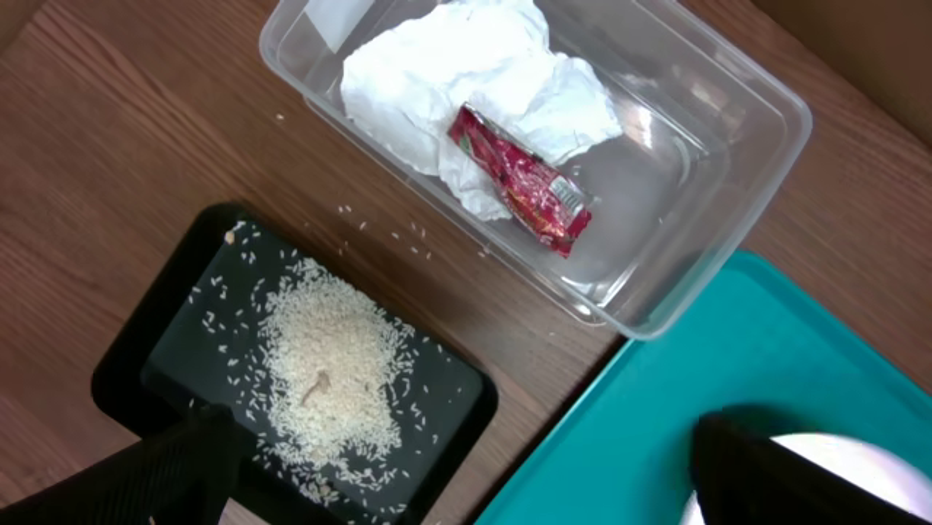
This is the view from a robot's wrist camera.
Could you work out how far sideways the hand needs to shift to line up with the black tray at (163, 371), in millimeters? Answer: 256 millimeters to the left, more or less.
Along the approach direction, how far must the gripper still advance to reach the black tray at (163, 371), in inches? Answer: Approximately 9.5 inches.
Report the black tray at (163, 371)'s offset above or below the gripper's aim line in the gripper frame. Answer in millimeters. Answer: The gripper should go 180 millimeters down.
